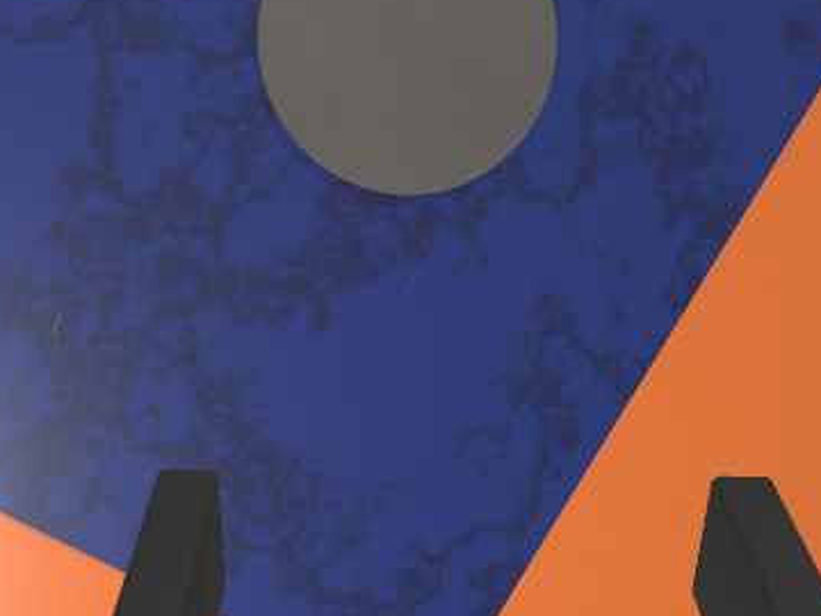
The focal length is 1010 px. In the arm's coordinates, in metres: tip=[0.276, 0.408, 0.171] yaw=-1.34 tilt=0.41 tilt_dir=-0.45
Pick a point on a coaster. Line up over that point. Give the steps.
Coaster: pixel (407, 37)
Where the gripper would land: (258, 282)
Gap right in the image ≈ 0.045 m
Gap up in the image ≈ 0.075 m
Image right, in the arm's axes = (cos(yaw), sin(yaw)) = (cos(-1.34), sin(-1.34)) = (0.229, -0.973)
Image up, in the arm's axes = (-sin(yaw), cos(yaw)) = (0.973, 0.229)
Move = gap right · image right + gap up · image up = 0.045 · (0.229, -0.973) + 0.075 · (0.973, 0.229) = (0.083, -0.027) m
New position = tip + move = (0.276, 0.408) + (0.083, -0.027) = (0.359, 0.381) m
Distance to move = √(0.083² + (-0.027)²) = 0.087 m
Lined up before moving (within 0.02 m)? 0.087 ≥ 0.02, so no
